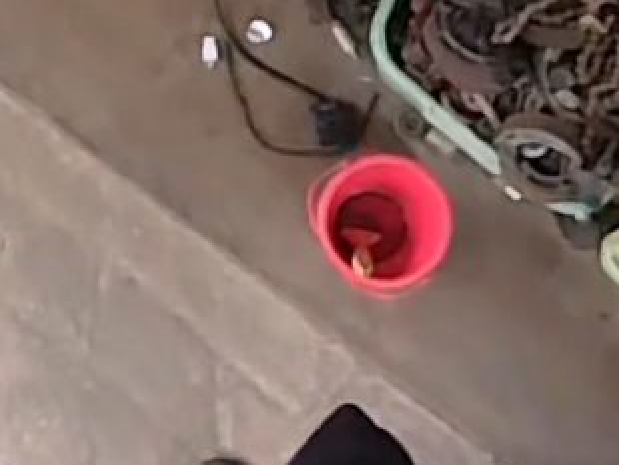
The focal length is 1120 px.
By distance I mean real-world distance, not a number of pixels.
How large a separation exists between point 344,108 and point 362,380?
353 millimetres

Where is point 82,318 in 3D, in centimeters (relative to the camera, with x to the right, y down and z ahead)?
(-29.5, 11.1, 145.2)

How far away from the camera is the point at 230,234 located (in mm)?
1449

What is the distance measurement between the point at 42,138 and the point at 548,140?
642mm

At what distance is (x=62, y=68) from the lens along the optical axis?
1441 mm

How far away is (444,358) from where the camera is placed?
146.3 cm

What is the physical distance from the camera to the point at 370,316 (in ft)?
4.75

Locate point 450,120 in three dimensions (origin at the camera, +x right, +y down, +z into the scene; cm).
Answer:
(16.7, -13.4, 133.3)

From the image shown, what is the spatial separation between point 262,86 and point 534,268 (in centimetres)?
42.8

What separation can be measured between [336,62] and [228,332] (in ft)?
1.25

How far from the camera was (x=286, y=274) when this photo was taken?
145.1 cm

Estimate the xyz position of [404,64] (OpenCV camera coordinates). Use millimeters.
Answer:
(111, -198, 1313)

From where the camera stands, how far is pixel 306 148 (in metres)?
1.46

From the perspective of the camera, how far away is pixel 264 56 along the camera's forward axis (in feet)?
4.80

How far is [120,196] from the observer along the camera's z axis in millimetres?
1448

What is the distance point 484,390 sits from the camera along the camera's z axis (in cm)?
147.9
